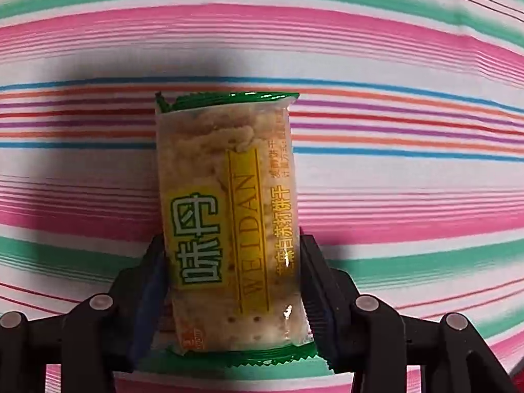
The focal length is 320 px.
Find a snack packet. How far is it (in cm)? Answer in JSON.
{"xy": [225, 148], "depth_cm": 10.5}
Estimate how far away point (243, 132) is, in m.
0.105
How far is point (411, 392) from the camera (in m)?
0.117
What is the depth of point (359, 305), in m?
0.072
